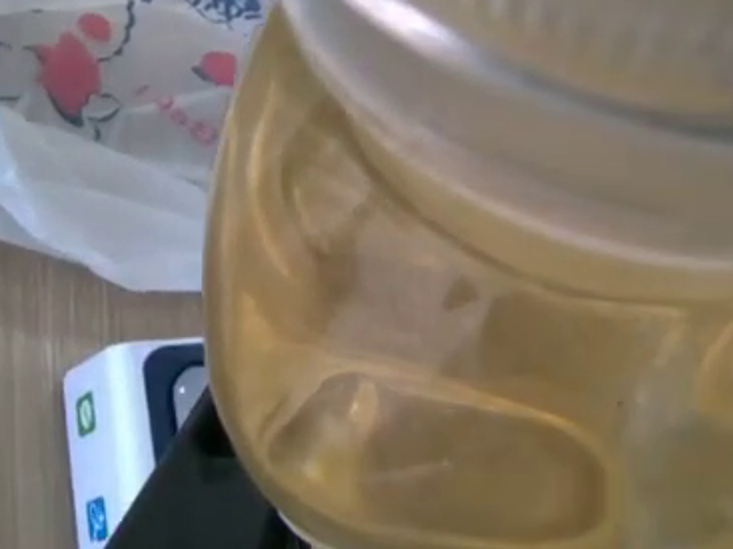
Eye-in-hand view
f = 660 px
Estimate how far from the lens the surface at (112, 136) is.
Maybe 15.4 inches.
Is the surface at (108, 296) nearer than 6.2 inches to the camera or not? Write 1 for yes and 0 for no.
0
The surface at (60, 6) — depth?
15.1 inches.
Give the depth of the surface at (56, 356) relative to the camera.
Roughly 12.9 inches.
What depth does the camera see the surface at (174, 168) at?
Approximately 16.1 inches.
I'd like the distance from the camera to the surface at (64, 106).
The surface at (64, 106) sits about 15.0 inches away.
